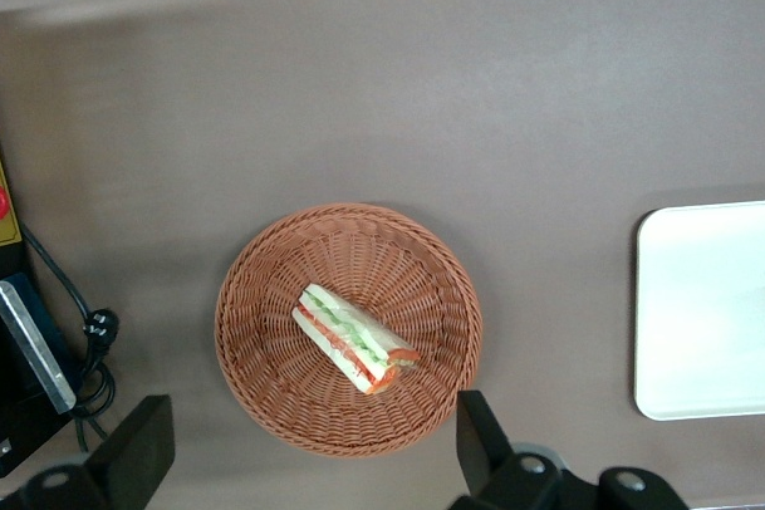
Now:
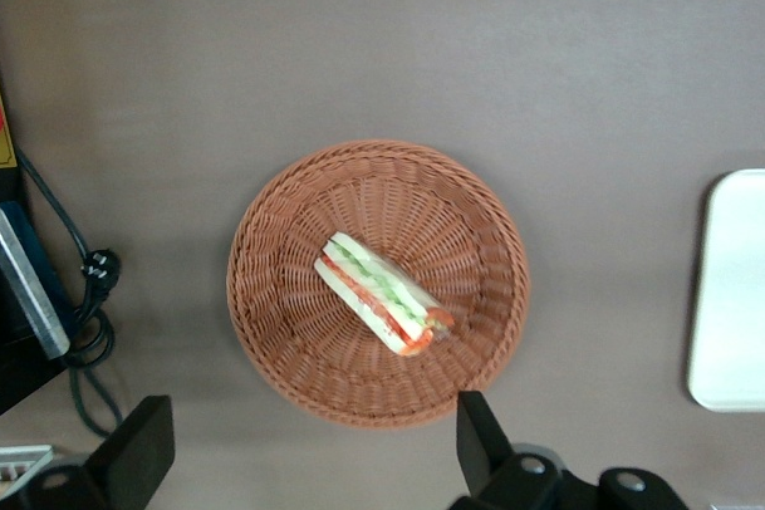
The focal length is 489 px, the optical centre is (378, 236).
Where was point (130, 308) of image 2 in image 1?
[128, 360]
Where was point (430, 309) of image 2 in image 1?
[392, 352]
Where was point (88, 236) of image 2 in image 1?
[88, 298]
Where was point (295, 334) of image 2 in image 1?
[279, 375]
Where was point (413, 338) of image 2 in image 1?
[378, 378]
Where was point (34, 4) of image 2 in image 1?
[33, 98]
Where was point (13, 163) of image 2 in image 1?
[18, 238]
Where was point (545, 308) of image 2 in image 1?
[502, 338]
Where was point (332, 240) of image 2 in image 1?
[306, 291]
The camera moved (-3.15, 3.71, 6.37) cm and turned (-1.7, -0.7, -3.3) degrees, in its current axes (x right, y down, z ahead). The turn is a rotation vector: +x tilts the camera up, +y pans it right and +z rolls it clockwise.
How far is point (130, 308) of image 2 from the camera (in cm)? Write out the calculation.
Match in image 1: (128, 360)
Lens distortion: small
Without the rotation = (128, 360) rotated by (1.7, 0.7, 3.3) degrees = (131, 330)
Shift in y = 330 - 308 = 22 px
Pixels from centre = 330 - 236 = 94 px
Depth = (focal length * move down - pixels from centre * move ahead) / shift = (489 * 3.71 - 94 * 6.37) / 22 = (1814.19 - 598.78) / 22 = 1215.41 / 22 = 55.2 cm
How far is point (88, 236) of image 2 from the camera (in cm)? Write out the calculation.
Match in image 1: (88, 298)
Lens distortion: small
Without the rotation = (88, 298) rotated by (1.7, 0.7, 3.3) degrees = (94, 266)
Shift in y = 266 - 236 = 30 px
Pixels from centre = 266 - 236 = 30 px
Depth = (focal length * move down - pixels from centre * move ahead) / shift = (489 * 3.71 - 30 * 6.37) / 30 = (1814.19 - 191.1) / 30 = 1623.09 / 30 = 54.1 cm
